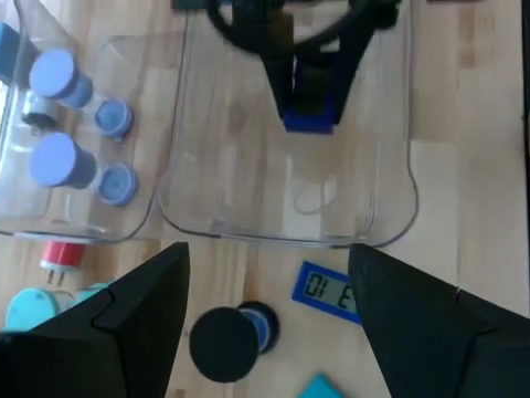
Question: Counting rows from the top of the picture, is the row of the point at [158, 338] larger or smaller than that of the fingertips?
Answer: larger

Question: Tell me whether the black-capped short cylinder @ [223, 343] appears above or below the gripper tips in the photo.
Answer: below

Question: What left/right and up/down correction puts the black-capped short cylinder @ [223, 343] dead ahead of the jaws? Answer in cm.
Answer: 1.7 cm to the left / 10.7 cm down

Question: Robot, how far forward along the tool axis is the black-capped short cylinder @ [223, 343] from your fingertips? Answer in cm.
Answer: 8.7 cm

